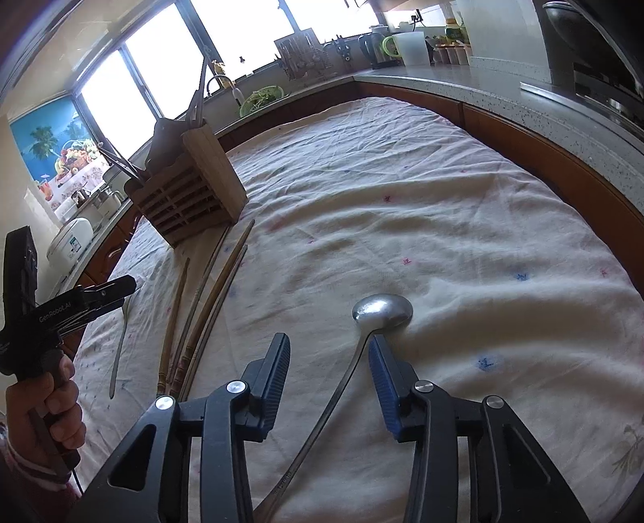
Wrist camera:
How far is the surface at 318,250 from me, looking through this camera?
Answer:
20.6 cm.
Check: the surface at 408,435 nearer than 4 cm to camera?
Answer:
No.
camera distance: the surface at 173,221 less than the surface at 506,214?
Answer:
No.
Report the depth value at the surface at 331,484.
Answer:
9.0 cm.
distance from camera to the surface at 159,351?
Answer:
20.0 cm.
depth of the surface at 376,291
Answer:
15.8 cm.
